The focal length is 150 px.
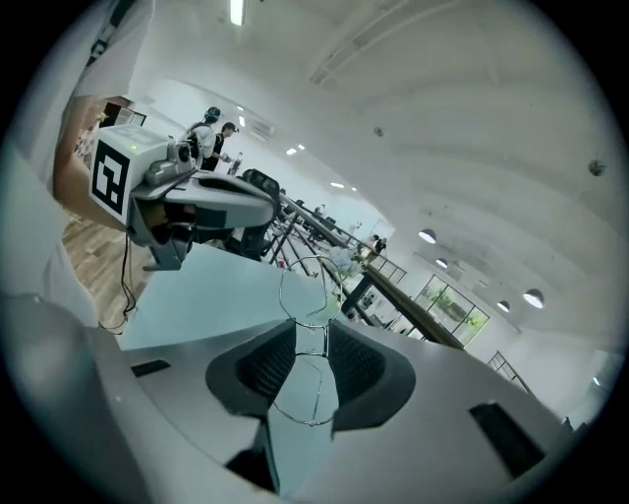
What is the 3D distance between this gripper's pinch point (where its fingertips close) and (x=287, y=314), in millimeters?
415

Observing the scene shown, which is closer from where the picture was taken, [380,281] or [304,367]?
[304,367]

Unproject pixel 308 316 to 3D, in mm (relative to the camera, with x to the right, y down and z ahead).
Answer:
(-28, 271, 551)

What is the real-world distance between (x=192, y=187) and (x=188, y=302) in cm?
35.0

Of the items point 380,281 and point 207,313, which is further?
point 380,281

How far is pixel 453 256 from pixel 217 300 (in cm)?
629.4

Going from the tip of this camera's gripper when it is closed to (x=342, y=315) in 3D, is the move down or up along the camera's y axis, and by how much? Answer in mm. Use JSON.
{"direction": "down", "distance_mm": 281}

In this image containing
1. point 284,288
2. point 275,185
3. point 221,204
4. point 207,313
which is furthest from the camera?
point 275,185

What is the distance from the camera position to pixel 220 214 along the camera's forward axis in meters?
0.119

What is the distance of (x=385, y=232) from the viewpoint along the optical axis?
5.275 meters

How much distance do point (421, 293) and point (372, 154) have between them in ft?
16.904

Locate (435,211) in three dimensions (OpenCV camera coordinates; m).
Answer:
(3.479, -1.045, 3.520)

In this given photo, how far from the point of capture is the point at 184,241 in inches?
5.22

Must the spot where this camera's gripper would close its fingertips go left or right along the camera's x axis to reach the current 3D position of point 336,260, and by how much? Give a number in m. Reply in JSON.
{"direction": "right", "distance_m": 0.083}

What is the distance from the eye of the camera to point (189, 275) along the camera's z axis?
1.218 feet

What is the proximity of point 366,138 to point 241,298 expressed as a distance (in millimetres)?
3911

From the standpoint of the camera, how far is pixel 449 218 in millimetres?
3234

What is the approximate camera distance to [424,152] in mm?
2337

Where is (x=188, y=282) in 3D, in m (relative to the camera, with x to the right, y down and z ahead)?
(-0.372, 0.101, 0.350)

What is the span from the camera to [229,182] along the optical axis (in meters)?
0.141

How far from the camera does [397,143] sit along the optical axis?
2.621m

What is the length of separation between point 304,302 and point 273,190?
0.967 meters

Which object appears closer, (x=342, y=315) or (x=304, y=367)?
(x=304, y=367)

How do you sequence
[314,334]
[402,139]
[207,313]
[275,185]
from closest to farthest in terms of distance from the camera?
[207,313] < [314,334] < [275,185] < [402,139]

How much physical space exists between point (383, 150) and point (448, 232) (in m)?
3.221

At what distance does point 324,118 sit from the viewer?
2.727 m

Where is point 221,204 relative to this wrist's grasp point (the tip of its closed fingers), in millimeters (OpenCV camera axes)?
(-76, -91, 9)
